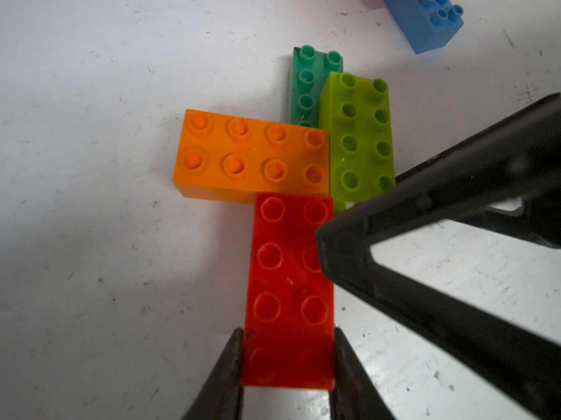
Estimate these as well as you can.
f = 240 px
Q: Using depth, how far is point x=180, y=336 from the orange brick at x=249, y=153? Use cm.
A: I get 8.7 cm.
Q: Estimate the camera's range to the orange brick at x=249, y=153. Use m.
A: It's about 0.099 m away.
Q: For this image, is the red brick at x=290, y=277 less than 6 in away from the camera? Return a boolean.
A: True
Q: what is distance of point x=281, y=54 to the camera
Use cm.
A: Roughly 16.0 cm from the viewpoint.
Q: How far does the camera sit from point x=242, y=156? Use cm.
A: Its depth is about 9.6 cm.
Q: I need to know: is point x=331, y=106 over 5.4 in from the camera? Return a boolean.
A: False
